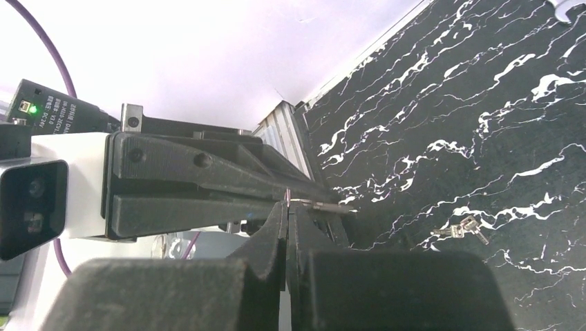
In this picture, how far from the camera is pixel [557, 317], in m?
0.321 metres
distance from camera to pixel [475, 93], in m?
0.442 metres
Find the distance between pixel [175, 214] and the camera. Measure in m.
0.166 metres
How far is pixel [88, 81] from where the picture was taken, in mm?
578 millimetres
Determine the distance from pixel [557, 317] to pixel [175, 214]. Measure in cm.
40.6 centimetres
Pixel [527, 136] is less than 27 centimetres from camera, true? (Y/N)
N
